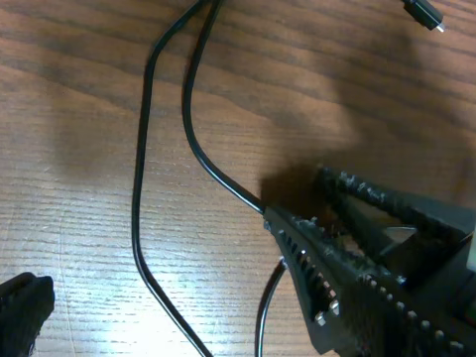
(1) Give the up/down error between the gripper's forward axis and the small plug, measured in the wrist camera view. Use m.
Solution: 0.08 up
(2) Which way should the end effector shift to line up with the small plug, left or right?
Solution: right
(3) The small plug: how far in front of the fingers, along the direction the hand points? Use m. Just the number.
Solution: 0.15
